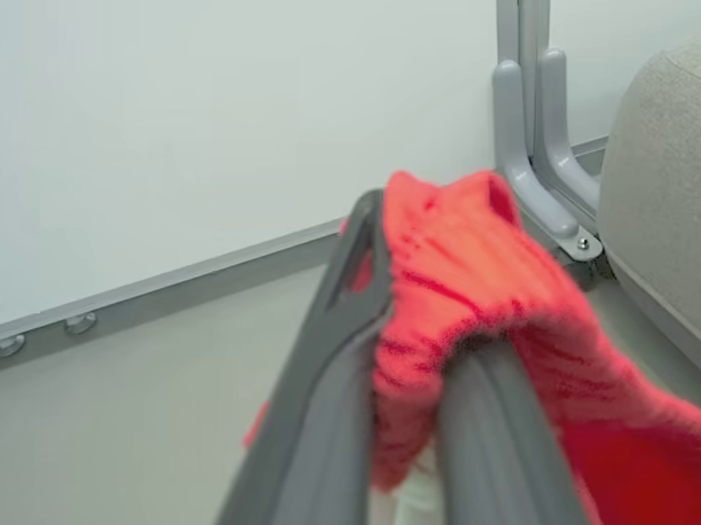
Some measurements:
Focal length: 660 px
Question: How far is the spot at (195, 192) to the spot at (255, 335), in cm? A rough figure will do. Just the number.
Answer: 19

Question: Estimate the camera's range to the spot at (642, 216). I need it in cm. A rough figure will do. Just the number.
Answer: 60

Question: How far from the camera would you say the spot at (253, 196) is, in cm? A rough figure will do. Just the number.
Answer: 79

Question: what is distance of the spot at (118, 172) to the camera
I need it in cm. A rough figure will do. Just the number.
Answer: 72

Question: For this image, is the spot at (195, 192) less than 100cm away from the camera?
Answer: Yes

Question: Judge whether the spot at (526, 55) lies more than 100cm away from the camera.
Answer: No

